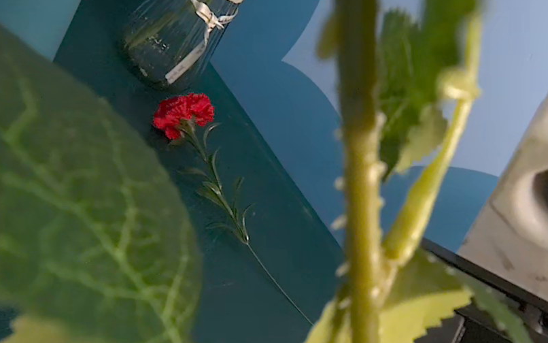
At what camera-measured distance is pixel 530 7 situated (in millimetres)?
556

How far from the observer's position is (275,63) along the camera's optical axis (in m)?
0.749

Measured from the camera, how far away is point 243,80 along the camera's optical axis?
782 mm

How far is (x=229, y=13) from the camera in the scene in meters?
0.567

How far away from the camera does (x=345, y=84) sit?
5.8 cm

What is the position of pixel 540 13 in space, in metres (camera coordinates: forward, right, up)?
(0.552, 0.340, 0.189)

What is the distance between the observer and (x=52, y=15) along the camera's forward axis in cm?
40.6

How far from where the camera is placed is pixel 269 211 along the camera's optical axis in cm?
64.2

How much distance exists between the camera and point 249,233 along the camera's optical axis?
596 mm

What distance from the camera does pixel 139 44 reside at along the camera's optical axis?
604mm

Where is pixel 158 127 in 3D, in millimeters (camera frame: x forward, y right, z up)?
(578, -125, 42)
